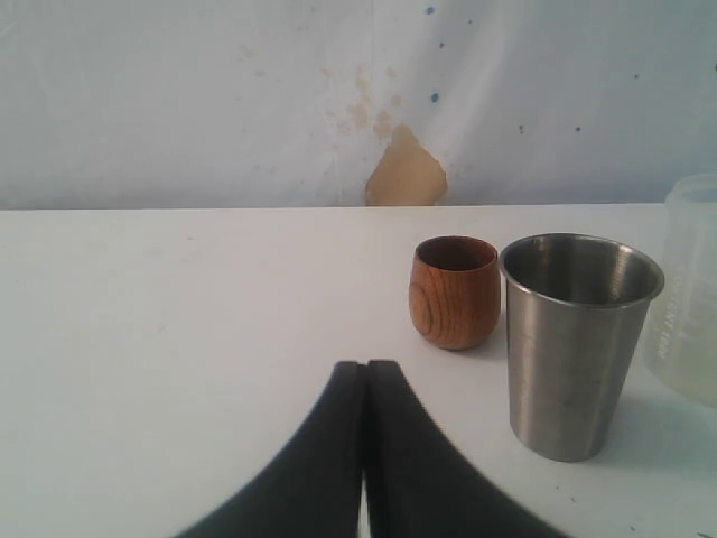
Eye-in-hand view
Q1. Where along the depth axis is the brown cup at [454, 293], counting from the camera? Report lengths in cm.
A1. 40.6 cm.

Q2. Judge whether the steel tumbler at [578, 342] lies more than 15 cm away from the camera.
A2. Yes.

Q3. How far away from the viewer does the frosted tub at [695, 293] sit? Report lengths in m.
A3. 0.363 m.

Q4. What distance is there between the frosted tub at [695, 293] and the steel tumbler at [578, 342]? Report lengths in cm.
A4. 12.4 cm.

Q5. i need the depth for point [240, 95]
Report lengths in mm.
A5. 697 mm.

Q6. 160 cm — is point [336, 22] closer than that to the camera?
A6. Yes.

